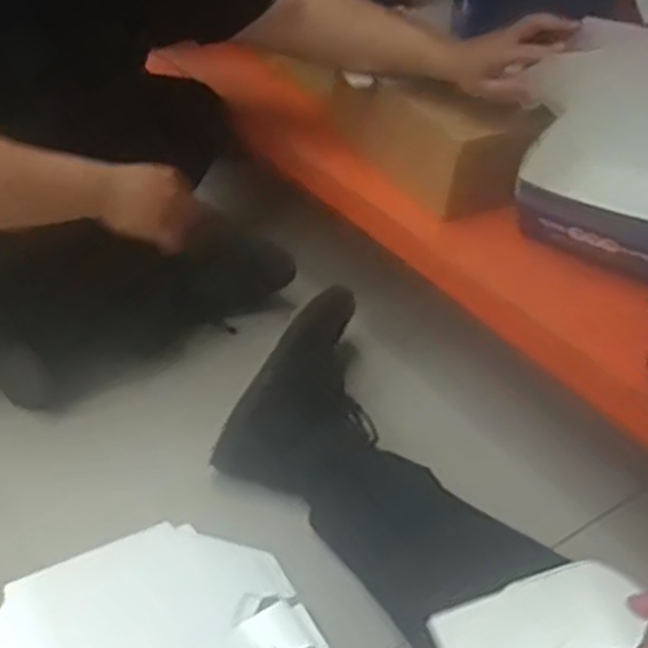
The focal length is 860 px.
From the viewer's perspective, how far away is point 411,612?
80.6cm

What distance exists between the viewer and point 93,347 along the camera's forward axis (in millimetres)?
1002

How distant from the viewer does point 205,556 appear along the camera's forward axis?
835mm

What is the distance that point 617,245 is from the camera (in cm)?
93.3

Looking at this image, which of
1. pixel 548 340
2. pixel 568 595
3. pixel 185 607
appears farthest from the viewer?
pixel 548 340

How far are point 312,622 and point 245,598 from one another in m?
0.066

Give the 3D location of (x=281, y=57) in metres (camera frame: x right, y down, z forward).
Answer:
(-0.056, -0.352, 1.120)

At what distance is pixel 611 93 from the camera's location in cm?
92.9

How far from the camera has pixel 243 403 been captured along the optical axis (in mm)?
956

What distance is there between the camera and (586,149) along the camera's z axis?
99.4cm

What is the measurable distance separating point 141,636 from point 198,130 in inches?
26.41

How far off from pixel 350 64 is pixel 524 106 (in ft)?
0.726

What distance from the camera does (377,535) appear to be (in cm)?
85.9

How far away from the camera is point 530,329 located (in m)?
0.909

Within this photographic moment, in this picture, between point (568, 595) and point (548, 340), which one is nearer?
point (568, 595)

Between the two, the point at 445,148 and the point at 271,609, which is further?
the point at 445,148

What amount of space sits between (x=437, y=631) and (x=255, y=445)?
36.2 cm

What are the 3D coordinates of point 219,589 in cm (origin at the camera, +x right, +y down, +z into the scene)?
(-10.0, 24.8, 81.7)

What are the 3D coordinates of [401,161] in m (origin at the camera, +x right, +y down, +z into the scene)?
(0.090, -0.195, 1.037)

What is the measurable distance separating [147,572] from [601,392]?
0.462 meters

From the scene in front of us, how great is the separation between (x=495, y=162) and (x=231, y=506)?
0.483 meters

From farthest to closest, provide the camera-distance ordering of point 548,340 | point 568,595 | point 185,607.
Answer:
point 548,340
point 185,607
point 568,595

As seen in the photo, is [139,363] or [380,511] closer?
[380,511]
